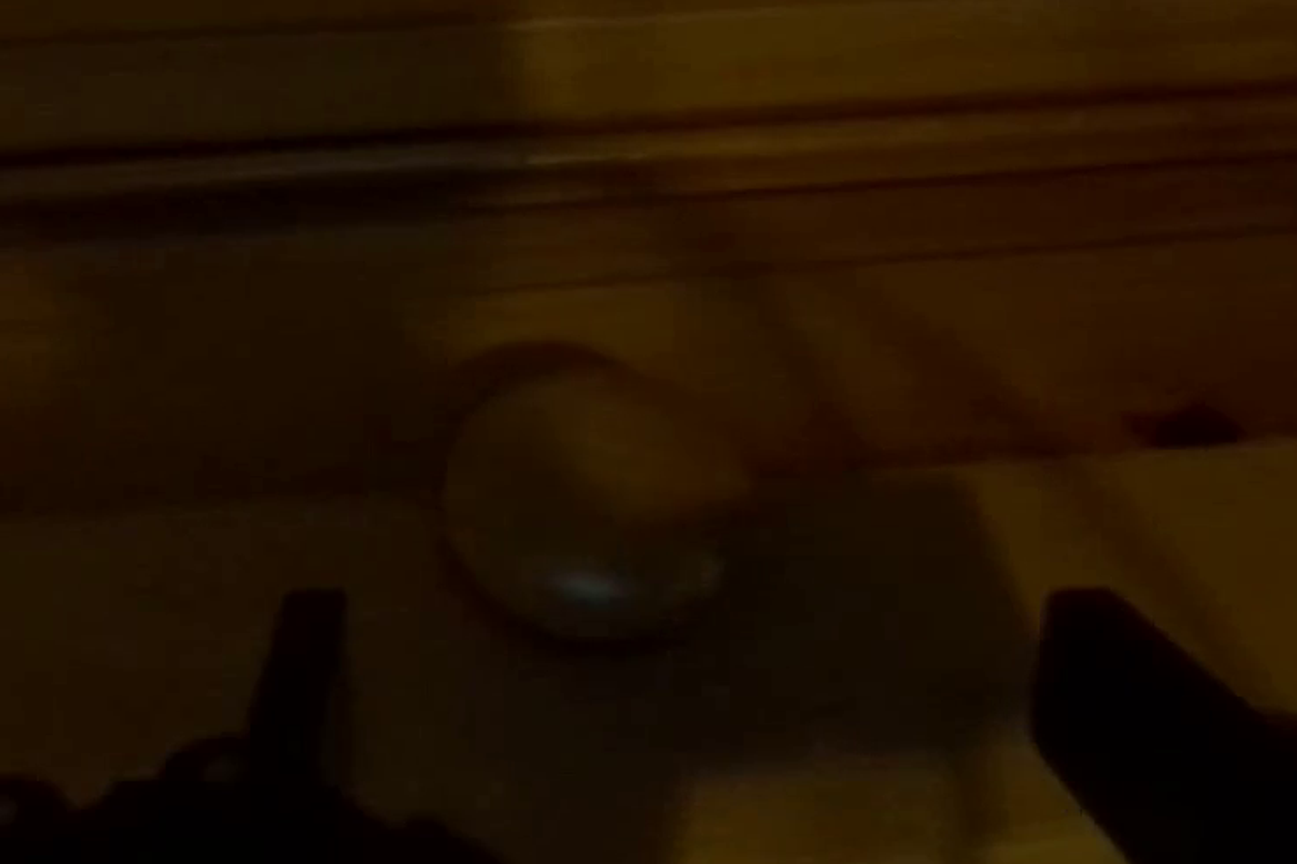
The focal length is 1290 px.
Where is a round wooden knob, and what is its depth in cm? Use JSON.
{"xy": [589, 499], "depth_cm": 18.8}
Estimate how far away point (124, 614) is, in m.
0.19
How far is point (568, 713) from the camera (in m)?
0.18
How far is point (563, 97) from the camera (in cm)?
25.9
